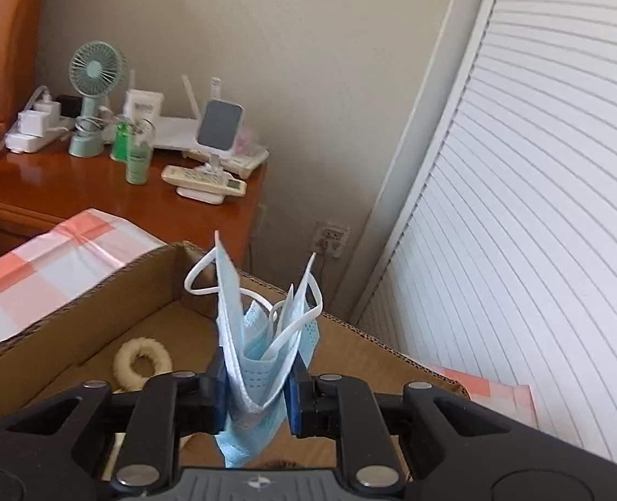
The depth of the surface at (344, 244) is 102.0 cm.
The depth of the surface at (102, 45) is 57.4 cm.
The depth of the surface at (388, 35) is 74.7 cm.
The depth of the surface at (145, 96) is 54.6 cm.
